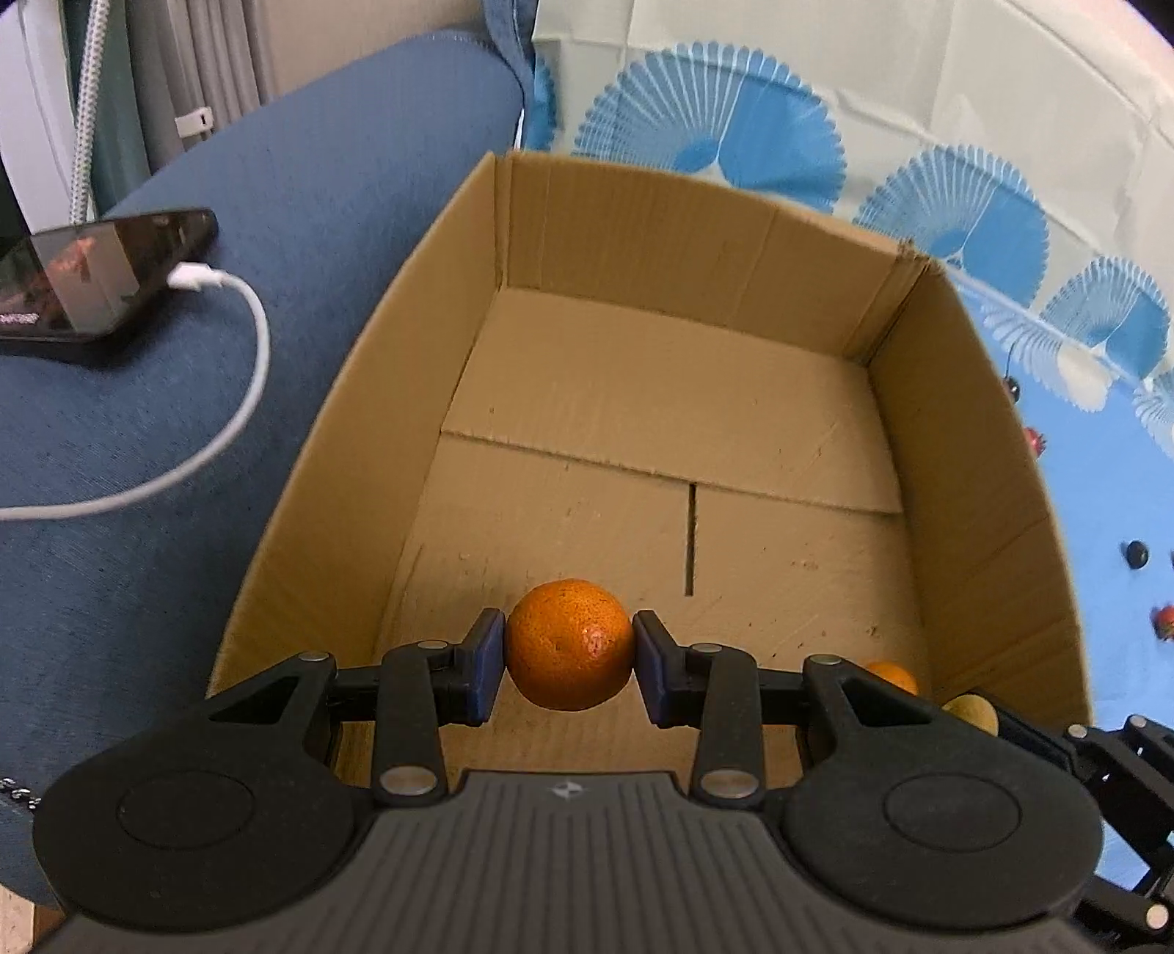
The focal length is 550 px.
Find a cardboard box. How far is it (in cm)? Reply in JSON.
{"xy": [739, 412], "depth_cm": 30.8}
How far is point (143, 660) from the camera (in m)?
0.128
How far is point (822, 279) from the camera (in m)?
0.298
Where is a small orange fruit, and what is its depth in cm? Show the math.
Pixel: (569, 634)
Edge pixels: (569, 580), (569, 710)
Size in pixels = 710 - 580 = 130 px
Physical size: about 3.4 cm
Distance = focal length * physical size / size in pixels = 550 * 3.4 / 130 = 14.4 cm
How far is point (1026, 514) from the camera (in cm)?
17.8
